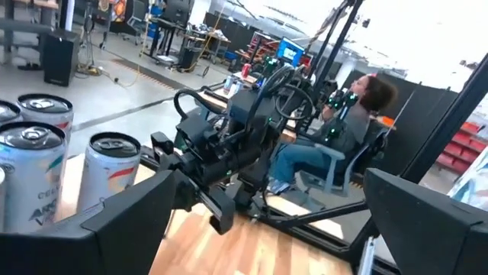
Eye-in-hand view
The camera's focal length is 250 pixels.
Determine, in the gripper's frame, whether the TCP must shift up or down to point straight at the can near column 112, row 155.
Down.
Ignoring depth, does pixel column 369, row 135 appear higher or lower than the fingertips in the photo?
Higher.
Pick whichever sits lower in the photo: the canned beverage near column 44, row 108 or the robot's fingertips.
The robot's fingertips.
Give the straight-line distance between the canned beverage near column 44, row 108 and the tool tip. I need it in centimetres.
31.1 cm.
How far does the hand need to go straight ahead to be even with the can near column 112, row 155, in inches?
5.8 in.
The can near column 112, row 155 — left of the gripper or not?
Yes.
